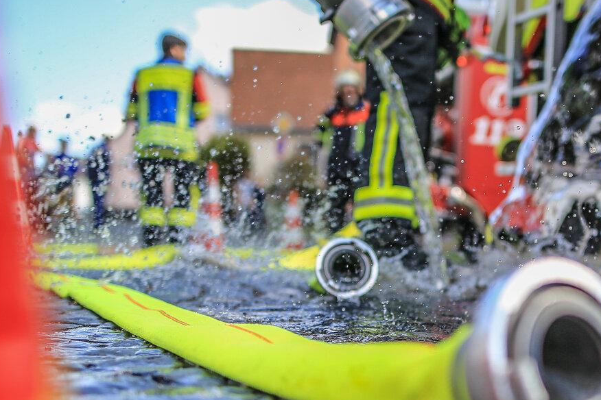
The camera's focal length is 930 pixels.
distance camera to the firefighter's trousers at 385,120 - 3.74 metres.
